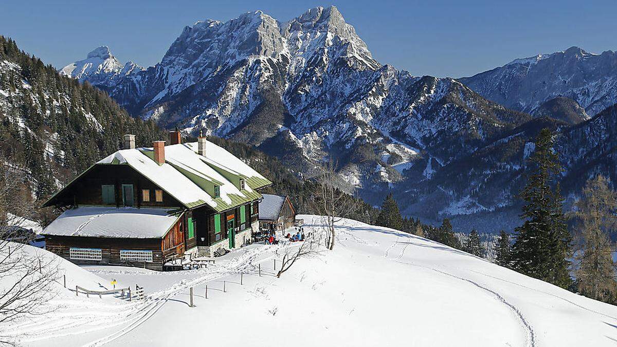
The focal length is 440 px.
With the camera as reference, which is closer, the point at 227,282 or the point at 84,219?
the point at 227,282

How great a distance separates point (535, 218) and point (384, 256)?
15.8m

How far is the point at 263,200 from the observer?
54969mm

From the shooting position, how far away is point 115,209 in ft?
118

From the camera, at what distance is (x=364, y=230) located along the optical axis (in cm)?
6362

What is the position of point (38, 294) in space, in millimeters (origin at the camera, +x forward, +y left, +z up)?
(20094, 12227, -5491)

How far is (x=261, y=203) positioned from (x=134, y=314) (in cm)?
3350

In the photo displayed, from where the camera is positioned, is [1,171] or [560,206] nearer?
[560,206]

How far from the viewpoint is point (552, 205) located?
44.6 metres

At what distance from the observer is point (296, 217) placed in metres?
70.6

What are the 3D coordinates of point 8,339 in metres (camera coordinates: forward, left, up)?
(16.58, 11.20, -6.20)

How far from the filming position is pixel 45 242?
116 ft

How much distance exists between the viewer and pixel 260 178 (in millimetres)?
53625

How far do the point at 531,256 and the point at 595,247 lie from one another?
6.48 m

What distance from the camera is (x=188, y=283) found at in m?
27.5

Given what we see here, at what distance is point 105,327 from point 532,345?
2253 cm

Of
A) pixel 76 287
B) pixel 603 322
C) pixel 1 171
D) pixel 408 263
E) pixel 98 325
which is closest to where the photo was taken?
pixel 98 325

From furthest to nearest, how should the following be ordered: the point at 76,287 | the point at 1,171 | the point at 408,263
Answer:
the point at 1,171
the point at 408,263
the point at 76,287

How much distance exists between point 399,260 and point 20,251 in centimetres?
3370

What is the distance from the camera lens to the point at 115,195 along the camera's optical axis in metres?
35.9

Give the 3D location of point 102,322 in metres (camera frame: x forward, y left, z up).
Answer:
(19.72, 9.17, -6.60)

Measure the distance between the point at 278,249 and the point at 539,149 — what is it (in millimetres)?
28847

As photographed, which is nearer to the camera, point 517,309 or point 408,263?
point 517,309
